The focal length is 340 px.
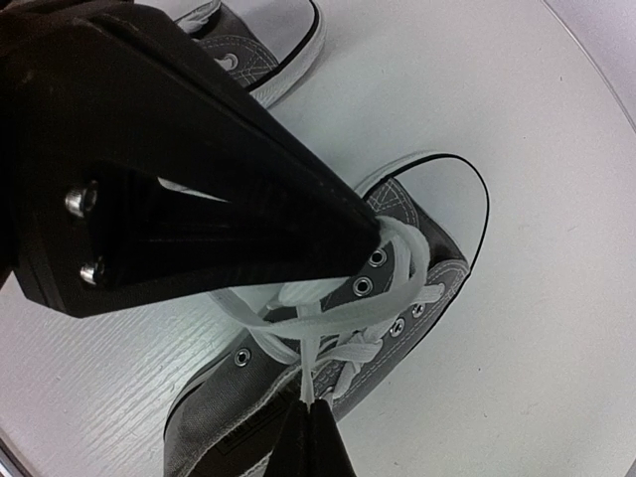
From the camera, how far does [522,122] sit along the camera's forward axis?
25.0 cm

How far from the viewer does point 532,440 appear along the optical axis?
0.221 meters

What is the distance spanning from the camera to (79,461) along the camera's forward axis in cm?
16.5

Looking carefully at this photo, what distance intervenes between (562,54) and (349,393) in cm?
41.3

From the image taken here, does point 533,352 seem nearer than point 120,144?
No

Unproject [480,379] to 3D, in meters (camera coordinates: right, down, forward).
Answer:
(0.125, 0.103, 0.217)

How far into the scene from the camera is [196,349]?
0.190 m

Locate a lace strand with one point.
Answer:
(305, 365)

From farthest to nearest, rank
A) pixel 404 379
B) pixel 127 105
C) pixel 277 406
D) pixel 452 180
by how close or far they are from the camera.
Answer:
pixel 452 180 > pixel 404 379 > pixel 277 406 > pixel 127 105

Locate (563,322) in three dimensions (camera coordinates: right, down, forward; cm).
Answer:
(22.0, 7.2, 23.6)

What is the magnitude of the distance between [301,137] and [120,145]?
0.178 m

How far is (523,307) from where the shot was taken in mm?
230

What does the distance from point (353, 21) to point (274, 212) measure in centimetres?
24.0

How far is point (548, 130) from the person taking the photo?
0.256 meters

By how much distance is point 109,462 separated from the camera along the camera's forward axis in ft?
0.556

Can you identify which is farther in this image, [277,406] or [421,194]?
[421,194]

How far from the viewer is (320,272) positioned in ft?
0.263

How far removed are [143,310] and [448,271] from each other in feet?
0.580
